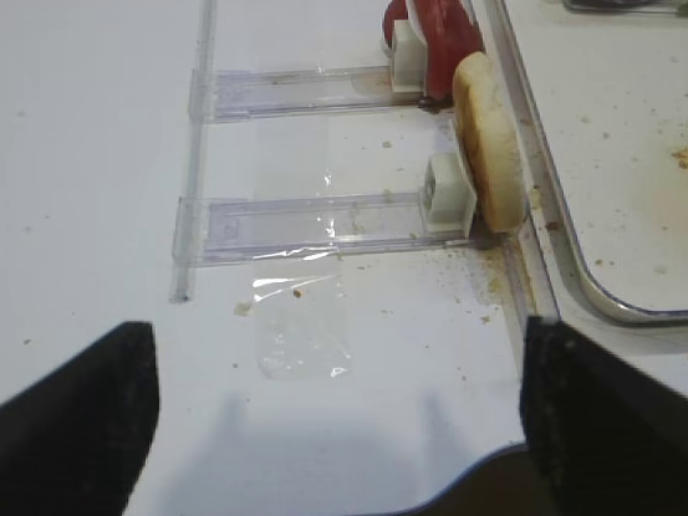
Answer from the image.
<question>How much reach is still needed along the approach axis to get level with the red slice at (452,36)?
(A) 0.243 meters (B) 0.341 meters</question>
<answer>A</answer>
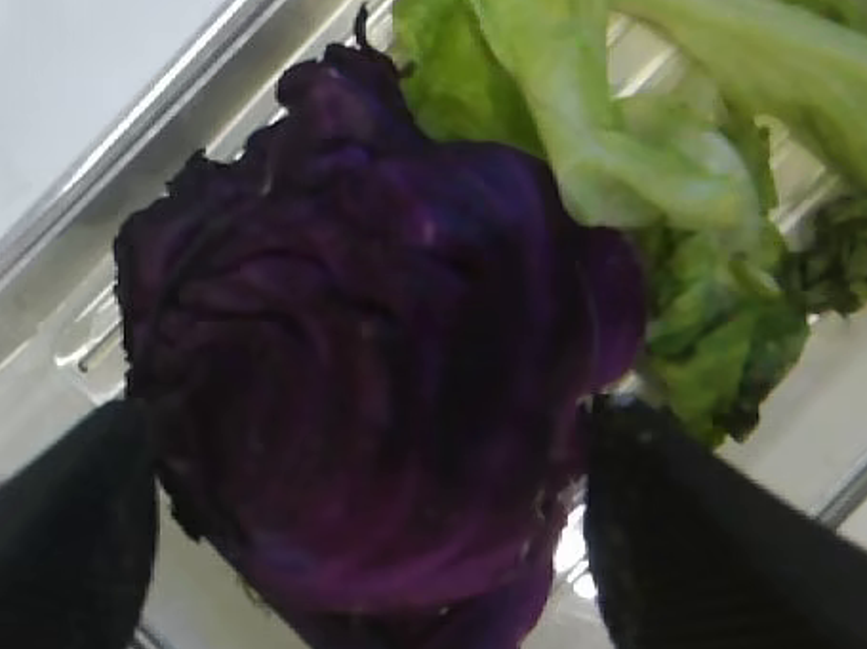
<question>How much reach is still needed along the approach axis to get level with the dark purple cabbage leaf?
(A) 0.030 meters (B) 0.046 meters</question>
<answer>B</answer>
